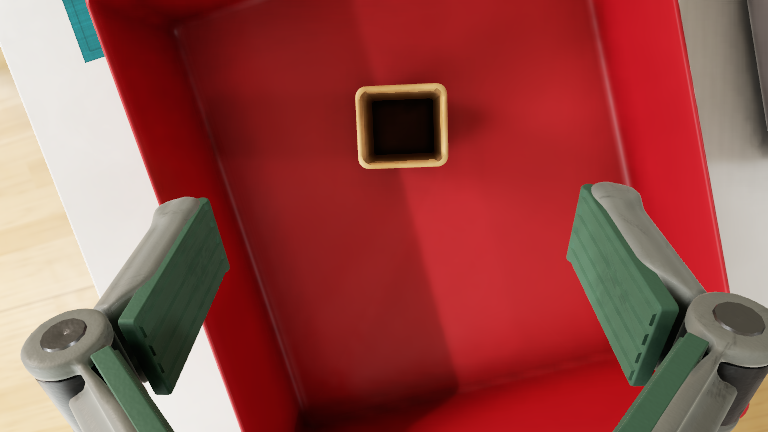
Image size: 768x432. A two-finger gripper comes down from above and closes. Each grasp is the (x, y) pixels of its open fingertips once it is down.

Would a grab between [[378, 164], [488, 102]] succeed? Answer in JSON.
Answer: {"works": false, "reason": "finger_hits_object"}

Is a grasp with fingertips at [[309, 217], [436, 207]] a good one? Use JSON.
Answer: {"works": false, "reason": "misses"}

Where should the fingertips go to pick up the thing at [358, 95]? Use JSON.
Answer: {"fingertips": [[344, 128], [462, 125]]}

